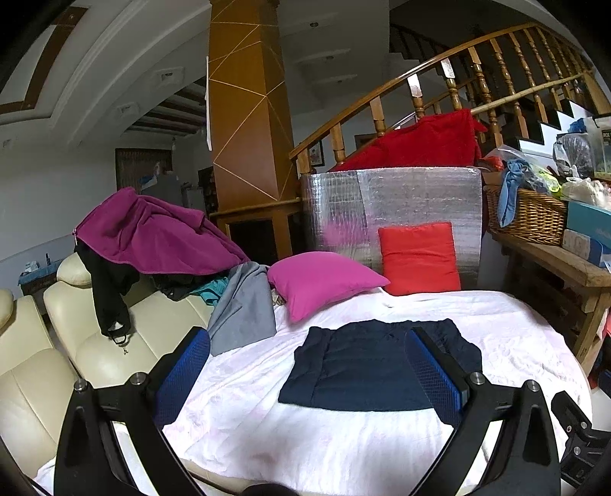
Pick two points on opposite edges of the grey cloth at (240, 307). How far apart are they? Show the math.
True size ≈ 23.0 cm
Edge pixels: (212, 311), (273, 304)
Apparent size = √((273 − 212)² + (311 − 304)²) = 61 px
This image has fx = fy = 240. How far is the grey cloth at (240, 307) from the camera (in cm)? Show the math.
Depth = focal length × true size ÷ apparent size = 240 × 23.0 ÷ 61 = 90.5 cm
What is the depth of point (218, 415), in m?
0.449
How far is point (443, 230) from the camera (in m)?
1.046
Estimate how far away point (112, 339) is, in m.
0.460
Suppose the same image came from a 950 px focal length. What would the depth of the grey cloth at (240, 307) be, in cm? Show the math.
Depth = focal length × true size ÷ apparent size = 950 × 23.0 ÷ 61 = 358.2 cm
